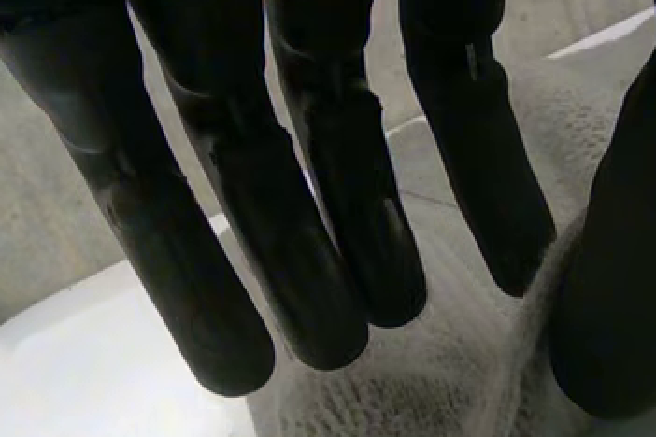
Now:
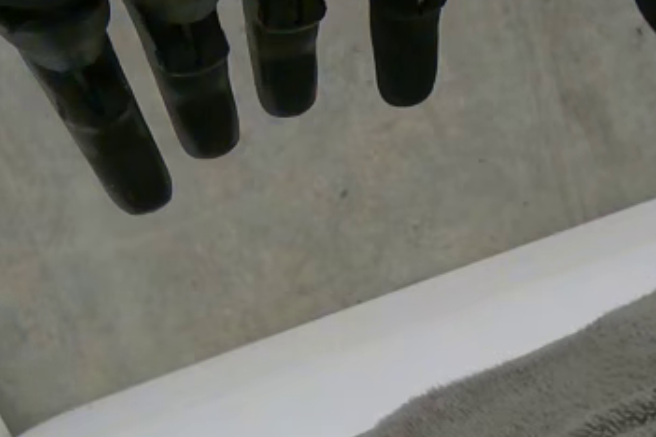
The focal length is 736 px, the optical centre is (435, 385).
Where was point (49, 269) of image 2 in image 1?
[0, 139]
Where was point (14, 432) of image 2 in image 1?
out of view
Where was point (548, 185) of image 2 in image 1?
out of view
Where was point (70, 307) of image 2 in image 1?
[30, 181]
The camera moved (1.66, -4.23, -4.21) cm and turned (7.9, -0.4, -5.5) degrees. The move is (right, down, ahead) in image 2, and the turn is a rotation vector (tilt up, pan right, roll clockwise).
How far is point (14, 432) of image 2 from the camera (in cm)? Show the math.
Same point in image 1: out of view, so can't triangulate
Estimated depth ≈ 65.7 cm
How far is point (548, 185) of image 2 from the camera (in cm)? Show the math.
Same point in image 1: out of view, so can't triangulate
Estimated depth ≈ 69.8 cm
